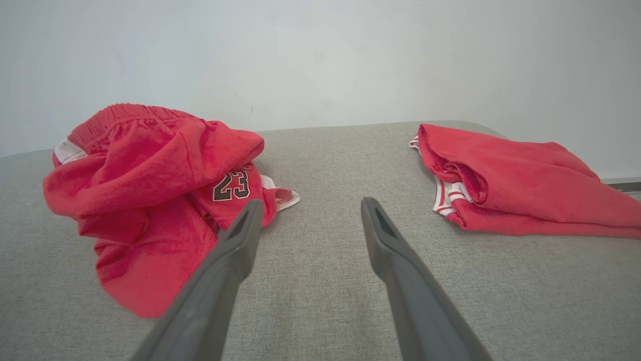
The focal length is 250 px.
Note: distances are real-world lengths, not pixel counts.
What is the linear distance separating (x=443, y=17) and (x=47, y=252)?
2.430 ft

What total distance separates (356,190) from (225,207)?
0.456 ft

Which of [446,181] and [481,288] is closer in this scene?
[481,288]

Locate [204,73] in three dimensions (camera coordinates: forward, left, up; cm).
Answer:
(55.3, 26.6, 28.4)

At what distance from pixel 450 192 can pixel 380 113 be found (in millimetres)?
429

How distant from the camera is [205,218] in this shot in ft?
0.70

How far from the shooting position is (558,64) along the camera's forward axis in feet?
1.87

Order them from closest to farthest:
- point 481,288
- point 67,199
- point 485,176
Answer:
point 67,199
point 481,288
point 485,176

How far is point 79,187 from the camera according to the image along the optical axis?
15.6cm

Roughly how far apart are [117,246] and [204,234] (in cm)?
6.9

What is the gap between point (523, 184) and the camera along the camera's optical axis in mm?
235

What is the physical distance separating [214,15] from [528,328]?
67.5 cm

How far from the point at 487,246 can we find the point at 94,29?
0.79m

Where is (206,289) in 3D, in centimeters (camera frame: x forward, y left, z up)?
(7.1, 3.3, -2.6)

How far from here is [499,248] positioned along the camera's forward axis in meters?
0.21

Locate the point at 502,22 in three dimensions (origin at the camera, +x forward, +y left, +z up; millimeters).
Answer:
(519, -394, 387)

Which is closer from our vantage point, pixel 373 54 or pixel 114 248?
pixel 114 248

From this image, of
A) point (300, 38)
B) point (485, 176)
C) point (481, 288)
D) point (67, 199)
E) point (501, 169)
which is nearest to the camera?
point (67, 199)

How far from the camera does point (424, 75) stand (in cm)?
57.5

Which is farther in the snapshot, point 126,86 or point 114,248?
point 126,86

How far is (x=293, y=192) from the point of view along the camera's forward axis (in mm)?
263

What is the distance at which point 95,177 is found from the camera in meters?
0.16

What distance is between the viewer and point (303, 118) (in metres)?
0.62
